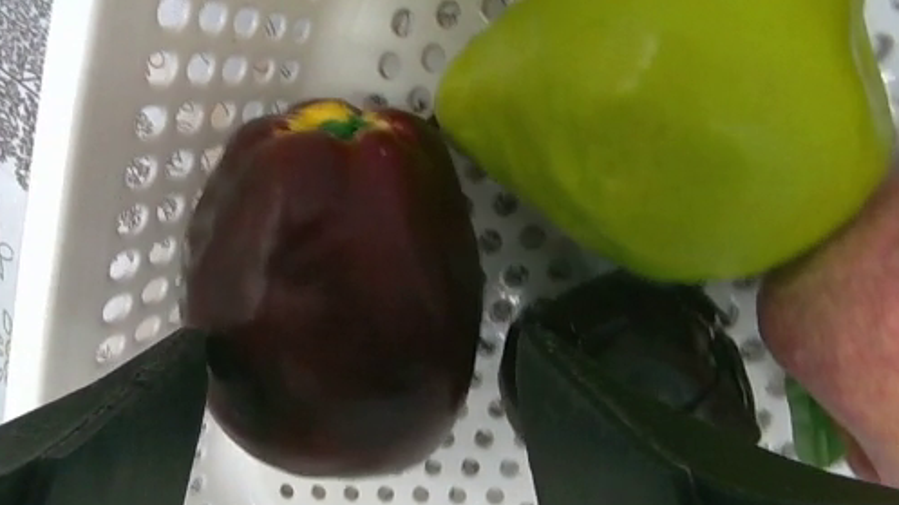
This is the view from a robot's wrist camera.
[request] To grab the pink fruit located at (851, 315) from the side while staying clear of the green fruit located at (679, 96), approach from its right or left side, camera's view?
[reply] right
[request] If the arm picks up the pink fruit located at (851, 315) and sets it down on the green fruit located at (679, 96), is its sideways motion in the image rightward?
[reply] no
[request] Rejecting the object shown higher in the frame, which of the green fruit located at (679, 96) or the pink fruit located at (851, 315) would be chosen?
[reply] the pink fruit
